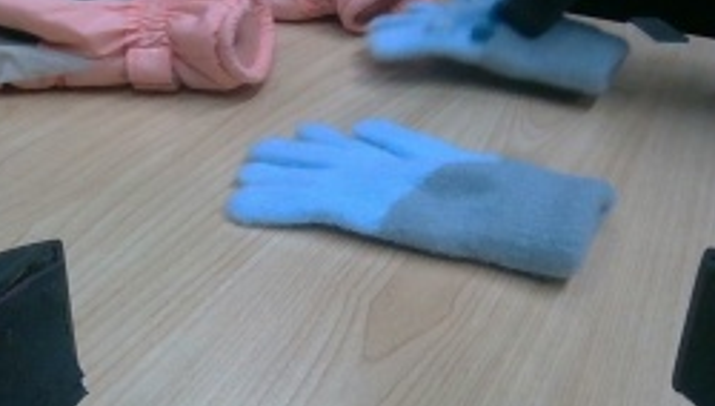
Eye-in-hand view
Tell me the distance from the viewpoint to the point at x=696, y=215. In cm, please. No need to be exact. Roughly 25 centimeters from the viewpoint.
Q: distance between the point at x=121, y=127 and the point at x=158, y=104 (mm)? 27 millimeters
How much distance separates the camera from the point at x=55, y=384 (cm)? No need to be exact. That's 8 centimeters.
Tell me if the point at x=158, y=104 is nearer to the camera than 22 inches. yes
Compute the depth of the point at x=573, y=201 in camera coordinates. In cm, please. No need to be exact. Approximately 22 centimeters.
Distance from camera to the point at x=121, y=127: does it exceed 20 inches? no
